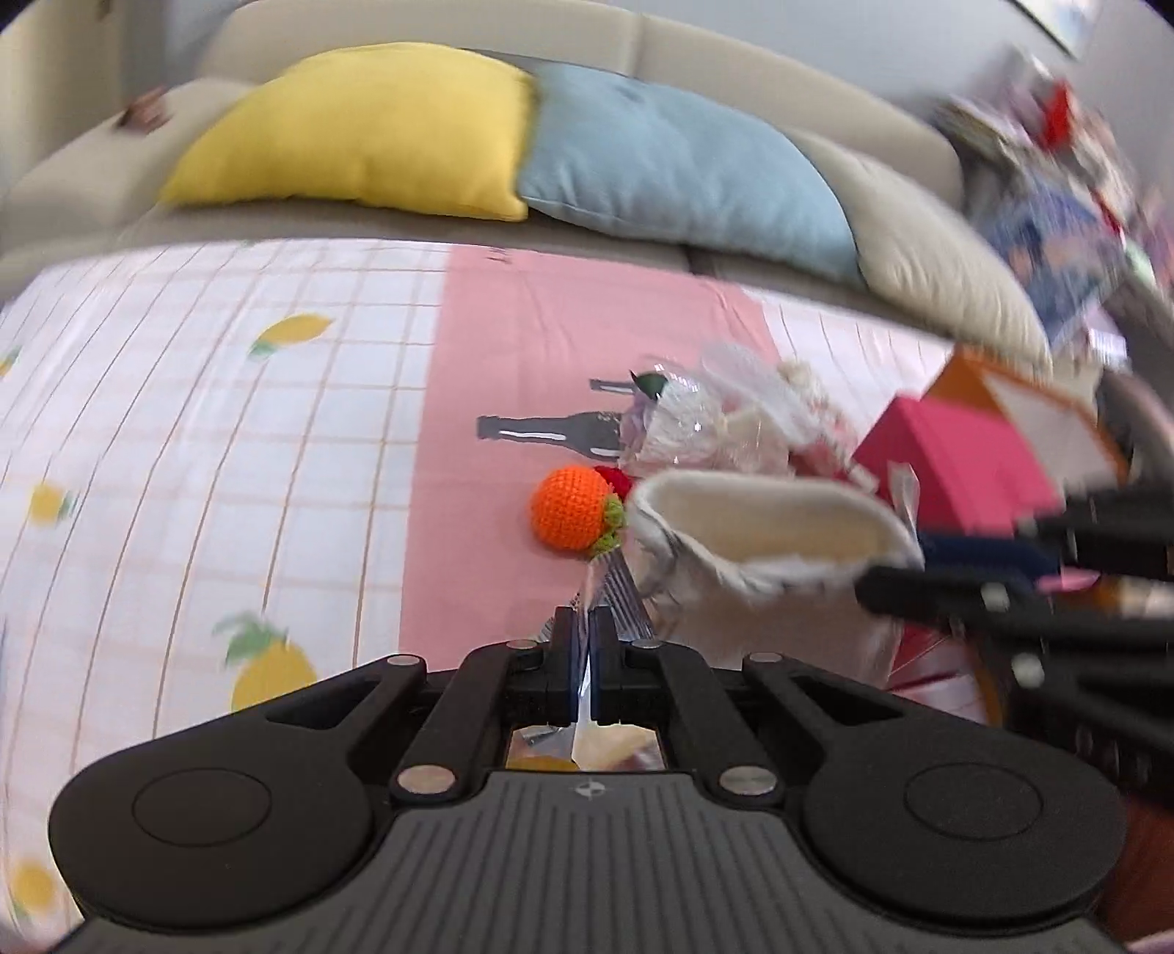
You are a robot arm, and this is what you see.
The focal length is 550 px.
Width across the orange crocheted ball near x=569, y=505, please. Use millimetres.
~38 millimetres.
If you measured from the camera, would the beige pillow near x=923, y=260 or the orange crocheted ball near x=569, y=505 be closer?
The orange crocheted ball.
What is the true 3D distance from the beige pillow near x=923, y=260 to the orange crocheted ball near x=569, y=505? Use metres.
~0.607 metres.
